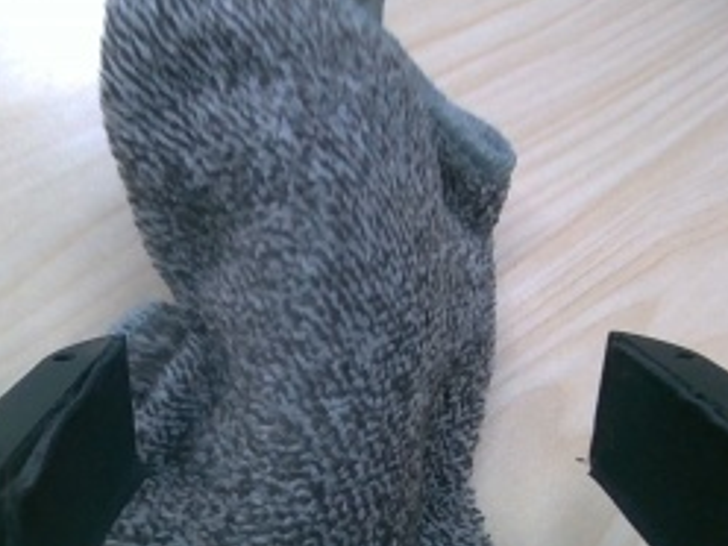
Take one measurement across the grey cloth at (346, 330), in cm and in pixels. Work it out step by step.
Actual size: about 7.6 cm
Opposite edges: (124, 330), (491, 330)
Size in the image = 491 - 124 = 367 px
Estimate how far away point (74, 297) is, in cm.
15.9
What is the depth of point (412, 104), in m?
0.12
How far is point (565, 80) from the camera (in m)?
0.21
